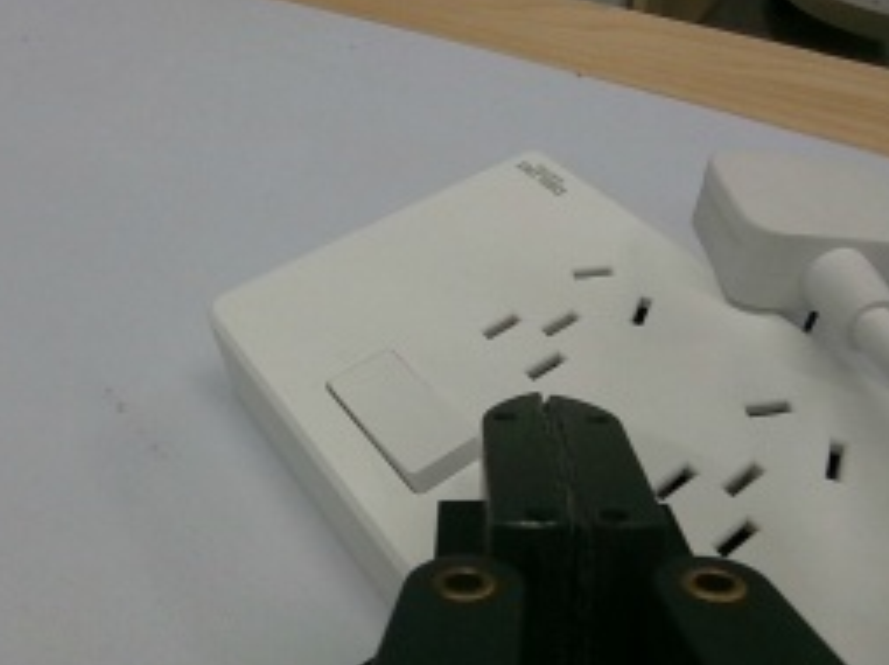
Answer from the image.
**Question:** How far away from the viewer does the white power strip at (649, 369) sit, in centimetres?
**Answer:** about 13.4 cm

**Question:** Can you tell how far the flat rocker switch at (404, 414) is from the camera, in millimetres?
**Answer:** about 129 mm

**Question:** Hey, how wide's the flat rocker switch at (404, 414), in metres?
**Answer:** about 0.013 m

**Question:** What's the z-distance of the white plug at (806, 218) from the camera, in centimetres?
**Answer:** about 13.5 cm

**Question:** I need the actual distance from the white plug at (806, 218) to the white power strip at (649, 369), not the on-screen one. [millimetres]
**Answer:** about 39 mm

